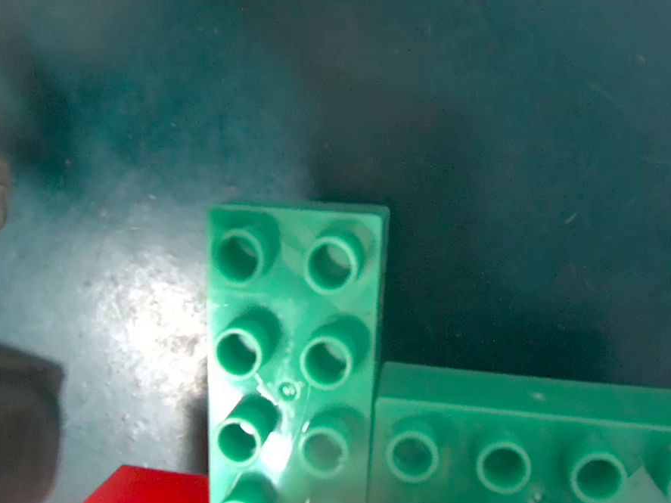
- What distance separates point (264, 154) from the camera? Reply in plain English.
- The distance between the lens and point (264, 154) is 13.3 centimeters.
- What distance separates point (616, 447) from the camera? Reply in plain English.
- The distance between the lens and point (616, 447) is 9.3 centimeters.
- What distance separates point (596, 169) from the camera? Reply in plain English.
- The distance between the lens and point (596, 169) is 12.3 centimeters.
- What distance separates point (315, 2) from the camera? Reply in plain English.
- The distance between the lens and point (315, 2) is 12.8 centimeters.
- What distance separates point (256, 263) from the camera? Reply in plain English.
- The distance between the lens and point (256, 263) is 9.5 centimeters.
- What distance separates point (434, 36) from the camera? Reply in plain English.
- The distance between the lens and point (434, 36) is 12.5 centimeters.
